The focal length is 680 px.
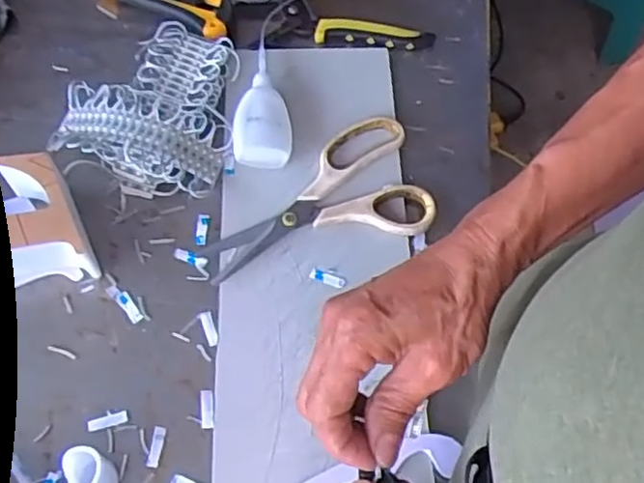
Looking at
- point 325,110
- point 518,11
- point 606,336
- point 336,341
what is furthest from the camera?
point 518,11

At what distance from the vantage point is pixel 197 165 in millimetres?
518

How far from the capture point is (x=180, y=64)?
554 mm

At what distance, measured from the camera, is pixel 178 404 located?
1.486 ft

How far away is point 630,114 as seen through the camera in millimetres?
345

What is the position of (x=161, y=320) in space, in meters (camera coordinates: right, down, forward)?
(-0.112, 0.055, 0.478)

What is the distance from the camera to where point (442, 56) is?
59.6cm

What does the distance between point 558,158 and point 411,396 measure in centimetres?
14.3

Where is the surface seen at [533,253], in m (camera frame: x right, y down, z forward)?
(0.110, 0.006, 0.357)

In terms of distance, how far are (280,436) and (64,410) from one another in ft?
0.470

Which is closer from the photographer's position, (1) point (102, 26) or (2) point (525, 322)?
(2) point (525, 322)

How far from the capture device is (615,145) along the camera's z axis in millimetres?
347

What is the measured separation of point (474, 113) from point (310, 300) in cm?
21.7

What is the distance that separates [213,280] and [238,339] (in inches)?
1.88

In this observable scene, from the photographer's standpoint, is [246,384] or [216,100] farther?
[216,100]

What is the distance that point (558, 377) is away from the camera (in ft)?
0.822

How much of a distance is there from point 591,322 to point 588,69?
1.477 m

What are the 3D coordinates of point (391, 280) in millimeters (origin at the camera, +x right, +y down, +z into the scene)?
(35, 20, 346)

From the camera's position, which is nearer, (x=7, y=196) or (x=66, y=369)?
(x=66, y=369)

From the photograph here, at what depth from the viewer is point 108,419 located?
0.445 metres

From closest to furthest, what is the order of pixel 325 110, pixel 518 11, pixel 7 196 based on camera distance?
pixel 7 196 → pixel 325 110 → pixel 518 11

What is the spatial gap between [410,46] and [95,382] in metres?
0.374

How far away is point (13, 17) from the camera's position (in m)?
0.592
